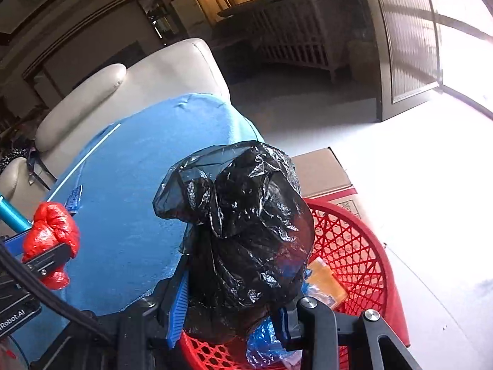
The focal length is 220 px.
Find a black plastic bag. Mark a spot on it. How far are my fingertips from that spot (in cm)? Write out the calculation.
Where the fingertips would meet: at (226, 263), depth ≈ 12.9 cm
Black plastic bag: at (247, 242), depth ≈ 9.0 cm
Ahead = object depth − fingertip depth = 9.0 − 12.9 = -3.9 cm
Right of the fingertips ≈ 0.9 cm
Down from the fingertips ≈ -2.0 cm
Distance = √(ahead² + right² + down²) = √((-3.9)² + 0.9² + (-2.0)²) = 4.5 cm
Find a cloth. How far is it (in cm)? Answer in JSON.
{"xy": [127, 251], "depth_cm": 24.7}
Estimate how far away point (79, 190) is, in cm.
46.5
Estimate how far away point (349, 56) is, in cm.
121.4
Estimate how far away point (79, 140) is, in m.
0.75
